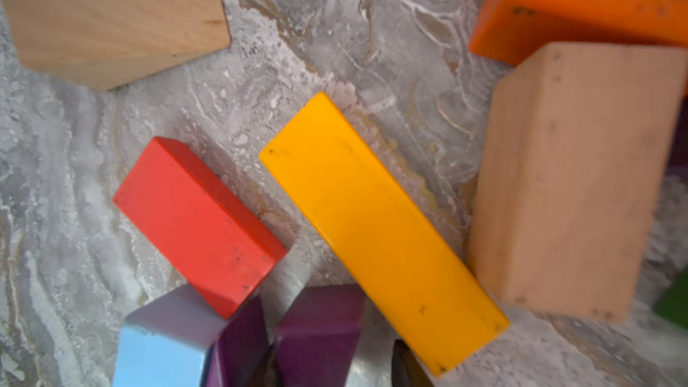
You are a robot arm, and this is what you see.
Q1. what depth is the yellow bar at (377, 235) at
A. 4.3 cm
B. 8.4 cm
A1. B

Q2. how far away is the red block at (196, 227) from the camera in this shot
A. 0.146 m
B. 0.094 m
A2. B

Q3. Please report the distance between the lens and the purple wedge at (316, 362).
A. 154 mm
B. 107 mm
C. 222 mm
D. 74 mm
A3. D

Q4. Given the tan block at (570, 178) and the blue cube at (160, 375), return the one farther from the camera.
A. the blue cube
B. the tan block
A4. A

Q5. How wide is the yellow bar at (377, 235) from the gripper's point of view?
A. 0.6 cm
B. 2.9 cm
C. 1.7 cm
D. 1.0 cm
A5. B

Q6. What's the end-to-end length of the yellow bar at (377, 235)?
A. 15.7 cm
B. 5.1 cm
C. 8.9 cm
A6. C

